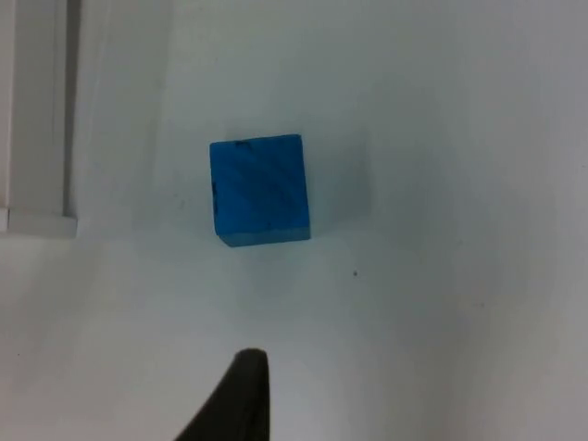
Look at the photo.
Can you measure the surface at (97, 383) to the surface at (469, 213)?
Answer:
24.0 centimeters
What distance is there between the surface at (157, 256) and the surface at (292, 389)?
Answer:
11.3 centimeters
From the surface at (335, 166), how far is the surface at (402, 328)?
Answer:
10.5 centimeters
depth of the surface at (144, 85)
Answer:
36.5 centimeters
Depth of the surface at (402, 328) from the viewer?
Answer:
32.7 centimeters
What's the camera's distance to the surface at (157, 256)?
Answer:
34.3 centimeters
